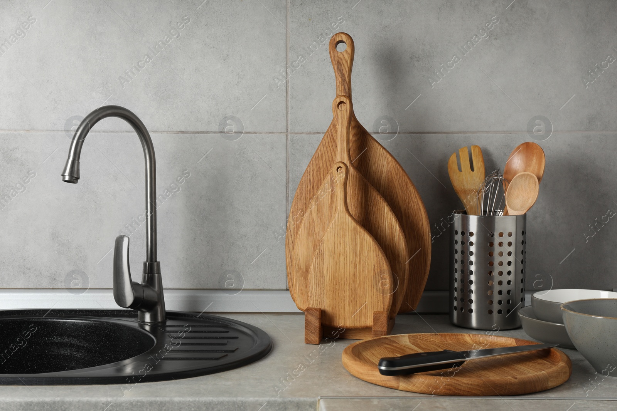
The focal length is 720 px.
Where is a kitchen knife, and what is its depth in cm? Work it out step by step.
Pixel: (445, 358)
Opposite edges: (379, 367), (557, 344)
Apparent span = √((557 - 379)² + (367 - 344)²) = 179 px
Real span ≈ 21.9 cm
Depth = focal length × real span / apparent span = 720 × 21.9 / 179 = 88.1 cm
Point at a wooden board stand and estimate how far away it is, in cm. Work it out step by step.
Pixel: (348, 333)
Opposite edges: (304, 327), (393, 326)
Apparent span = √((393 - 304)² + (327 - 326)²) = 89 px
Real span ≈ 13.2 cm
Depth = focal length × real span / apparent span = 720 × 13.2 / 89 = 106.8 cm
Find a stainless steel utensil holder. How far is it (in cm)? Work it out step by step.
Pixel: (487, 270)
Opposite edges: (484, 328), (489, 216)
Apparent span = √((489 - 484)² + (328 - 216)²) = 112 px
Real span ≈ 17.5 cm
Depth = focal length × real span / apparent span = 720 × 17.5 / 112 = 112.5 cm
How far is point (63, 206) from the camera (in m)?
1.268
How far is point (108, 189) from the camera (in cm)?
126.6
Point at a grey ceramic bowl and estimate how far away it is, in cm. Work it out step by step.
Pixel: (544, 329)
Opposite edges: (518, 314), (575, 349)
Apparent span = √((575 - 518)² + (349 - 314)²) = 67 px
Real span ≈ 9.4 cm
Depth = focal length × real span / apparent span = 720 × 9.4 / 67 = 101.0 cm
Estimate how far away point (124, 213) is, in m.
1.268
